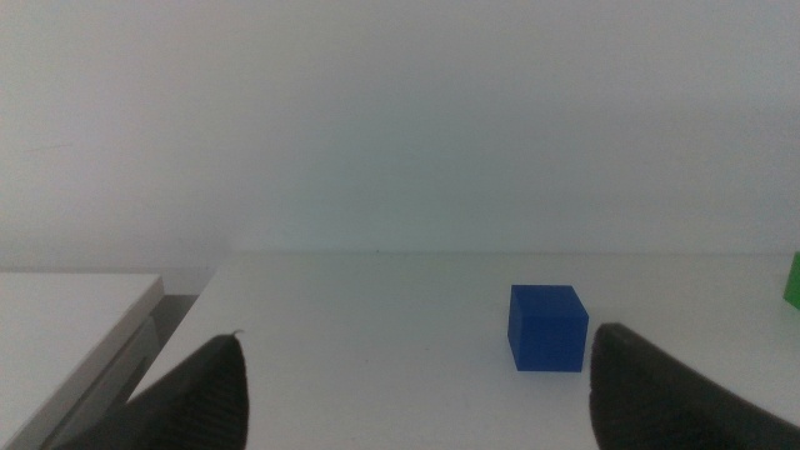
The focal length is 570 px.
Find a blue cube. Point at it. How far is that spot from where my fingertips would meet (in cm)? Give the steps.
Where the fingertips would meet: at (418, 372), depth ~ 11.9 cm
Blue cube: at (548, 328), depth ~ 43.5 cm
Forward = object depth - fingertip depth = 43.5 - 11.9 = 31.6 cm
Right of the fingertips ~ 11.0 cm
Down from the fingertips ~ 4.8 cm
Total distance = sqrt(forward**2 + right**2 + down**2) = sqrt(31.6**2 + 11.0**2 + 4.8**2) = 33.8 cm
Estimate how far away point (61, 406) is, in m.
0.423
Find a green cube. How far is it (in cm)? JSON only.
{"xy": [793, 278], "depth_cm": 54.5}
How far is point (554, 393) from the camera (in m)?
0.428
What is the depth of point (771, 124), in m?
0.601
